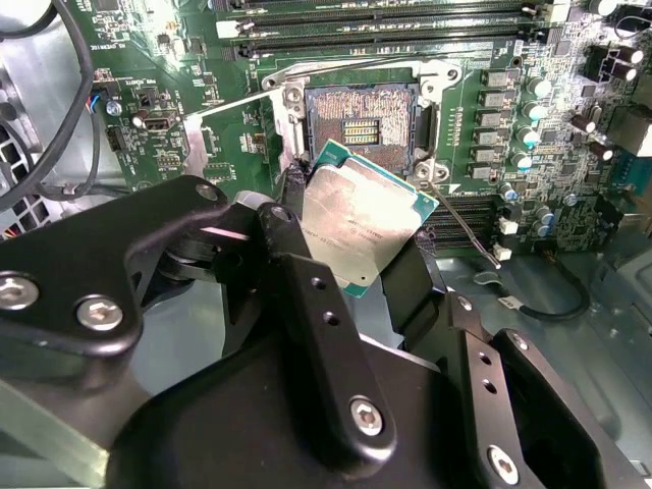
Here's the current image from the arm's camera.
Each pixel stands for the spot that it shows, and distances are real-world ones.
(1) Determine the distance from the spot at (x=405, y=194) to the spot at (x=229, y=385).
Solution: roughly 9.3 cm
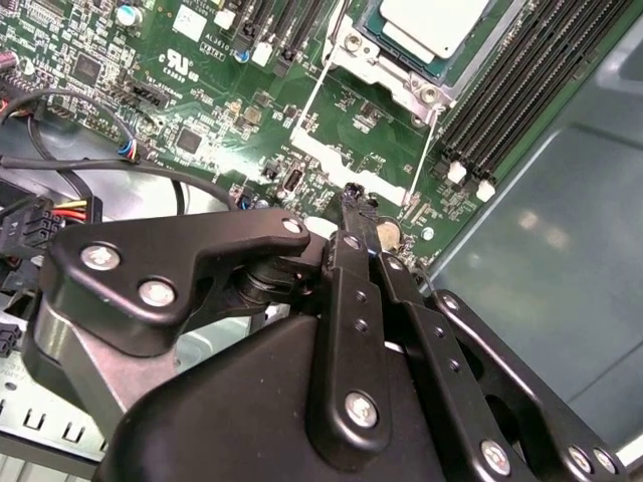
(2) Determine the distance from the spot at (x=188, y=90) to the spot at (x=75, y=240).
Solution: roughly 15.3 cm
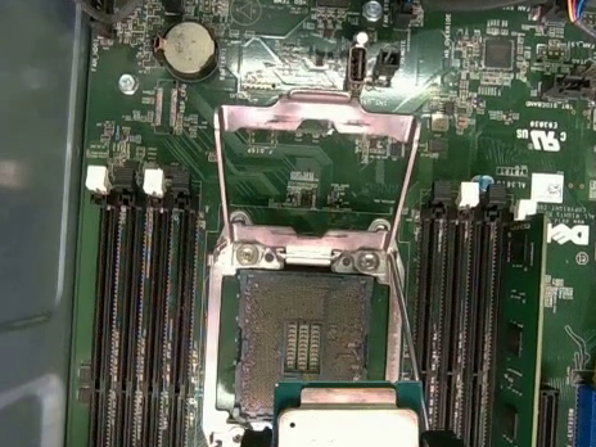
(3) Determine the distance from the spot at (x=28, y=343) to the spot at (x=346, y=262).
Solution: roughly 11.6 cm
